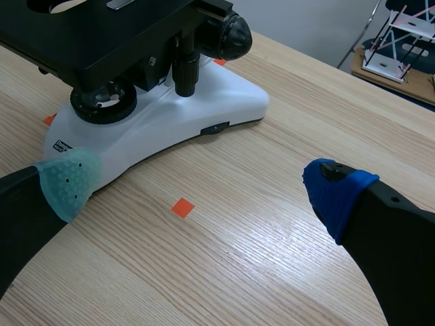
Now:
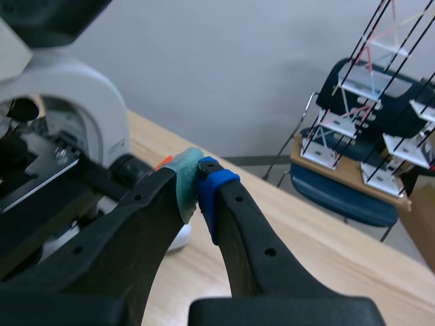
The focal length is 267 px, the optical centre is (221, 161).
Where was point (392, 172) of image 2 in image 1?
out of view
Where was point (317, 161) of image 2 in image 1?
[381, 74]
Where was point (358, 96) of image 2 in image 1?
out of view
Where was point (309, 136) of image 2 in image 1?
[373, 47]
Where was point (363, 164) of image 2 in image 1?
out of view
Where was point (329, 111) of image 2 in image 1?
[402, 11]
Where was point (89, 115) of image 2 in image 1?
out of view
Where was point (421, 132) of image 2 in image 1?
out of view
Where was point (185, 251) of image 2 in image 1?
[262, 126]
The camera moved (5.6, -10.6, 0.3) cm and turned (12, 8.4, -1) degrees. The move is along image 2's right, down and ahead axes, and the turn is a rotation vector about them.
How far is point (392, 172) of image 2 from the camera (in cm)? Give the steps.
Match in image 1: out of view, so can't triangulate
Depth by eye ≈ 124.6 cm
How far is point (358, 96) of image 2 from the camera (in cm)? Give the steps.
Match in image 1: out of view, so can't triangulate
Depth by eye ≈ 114.2 cm
